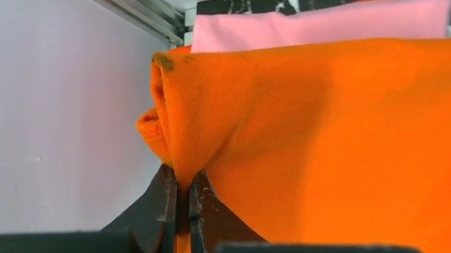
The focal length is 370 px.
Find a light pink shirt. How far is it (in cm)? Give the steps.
Position in the image: (321, 28)
Edge pixels: (193, 31), (450, 14)
Span in pixels = sqrt((450 - 193)**2 + (31 - 14)**2) = 258 px
Actual span ~ 22.1 cm
Depth = focal length * actual span / span in pixels = 370 * 22.1 / 258 = 31.7 cm
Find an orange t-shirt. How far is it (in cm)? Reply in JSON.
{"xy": [330, 145], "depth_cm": 17.0}
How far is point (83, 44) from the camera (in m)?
0.342
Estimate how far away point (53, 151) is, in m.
0.310
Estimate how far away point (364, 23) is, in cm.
30.5
